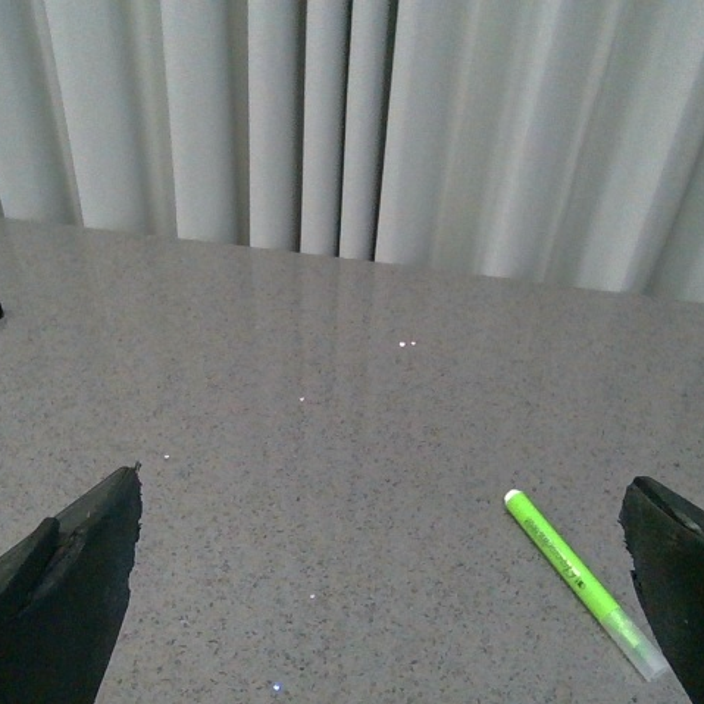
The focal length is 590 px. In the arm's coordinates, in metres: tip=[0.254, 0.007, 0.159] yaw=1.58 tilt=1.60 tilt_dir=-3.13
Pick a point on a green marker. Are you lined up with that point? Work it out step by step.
Green marker: pixel (579, 579)
Going straight down, the gripper lands: below the picture
Gap right in the picture: about 0.151 m
Gap up in the picture: about 0.163 m
Picture right, in the arm's axes = (cos(yaw), sin(yaw)) = (cos(1.58), sin(1.58)) = (-0.009, 1.000)
Picture up, in the arm's axes = (-sin(yaw), cos(yaw)) = (-1.000, -0.009)
Move = gap right * picture right + gap up * picture up = 0.151 * (-0.009, 1.000) + 0.163 * (-1.000, -0.009) = (-0.164, 0.150) m
Target = tip + move = (0.254, 0.007) + (-0.164, 0.150) = (0.090, 0.157) m
Distance to move = sqrt((-0.164)^2 + 0.150^2) = 0.222 m
Lined up (within 0.02 m)? 0.222 >= 0.02, so no
